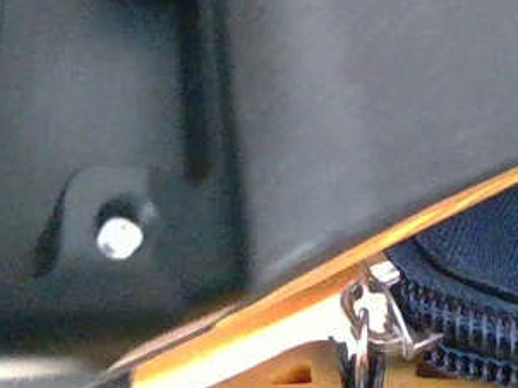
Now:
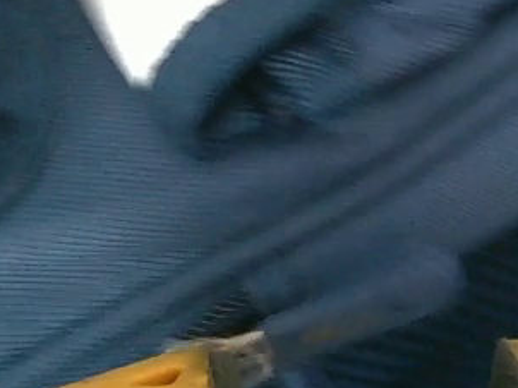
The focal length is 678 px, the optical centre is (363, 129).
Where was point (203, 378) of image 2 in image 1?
on the gripper
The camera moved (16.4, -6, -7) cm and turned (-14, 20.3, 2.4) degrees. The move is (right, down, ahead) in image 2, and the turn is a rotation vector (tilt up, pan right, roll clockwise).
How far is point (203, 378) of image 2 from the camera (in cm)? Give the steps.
Match in image 1: it moves with the camera, so can't triangulate
Estimated depth ≈ 7.8 cm
